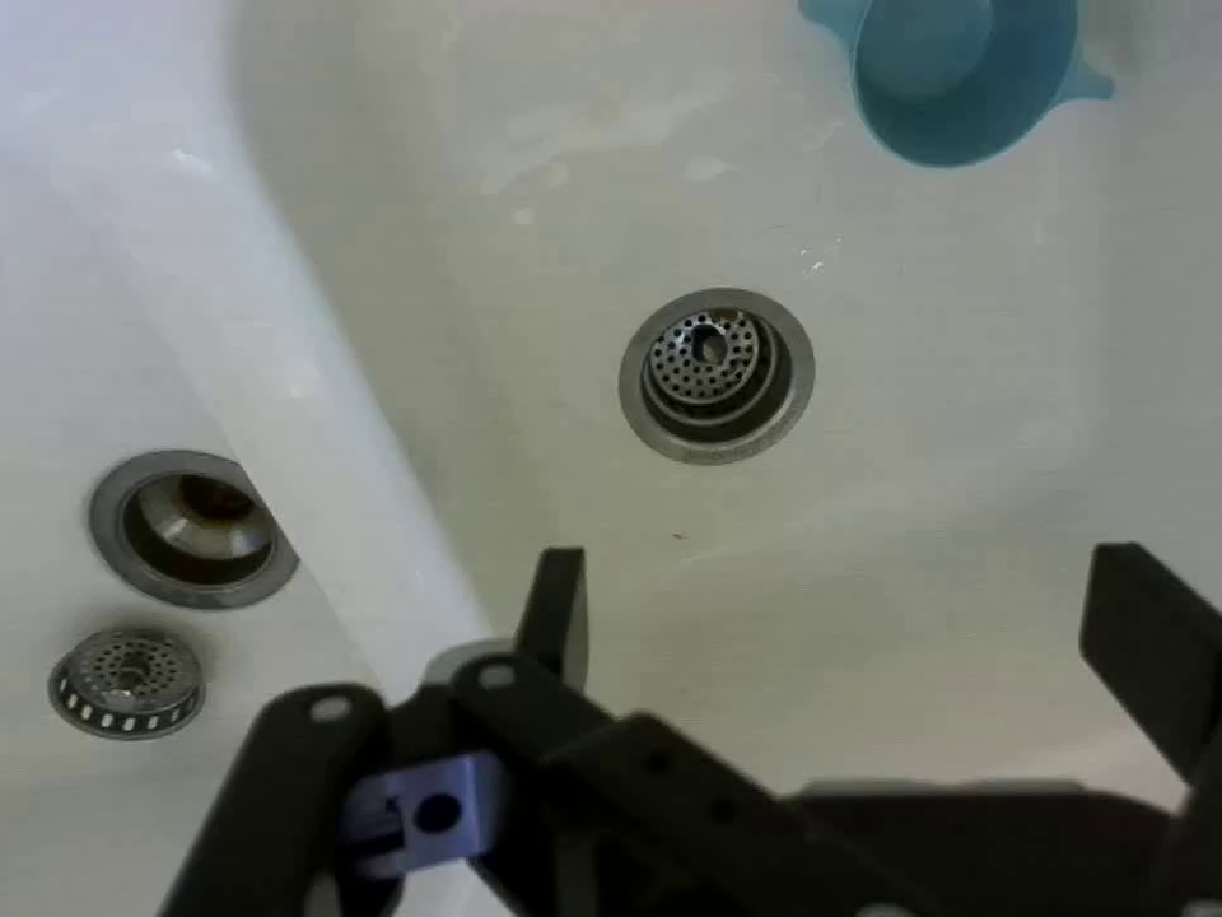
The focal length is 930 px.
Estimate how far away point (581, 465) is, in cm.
55.7
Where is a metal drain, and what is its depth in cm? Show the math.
Pixel: (719, 352)
Opposite edges: (620, 375), (814, 375)
Size in pixels = 814 - 620 = 194 px
Actual size ≈ 11.4 cm
Depth = focal length · actual size / size in pixels = 930 · 11.4 / 194 = 54.6 cm
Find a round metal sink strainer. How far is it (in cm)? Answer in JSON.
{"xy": [126, 683], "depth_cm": 57.6}
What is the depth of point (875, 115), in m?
0.46
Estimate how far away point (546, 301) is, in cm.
49.9
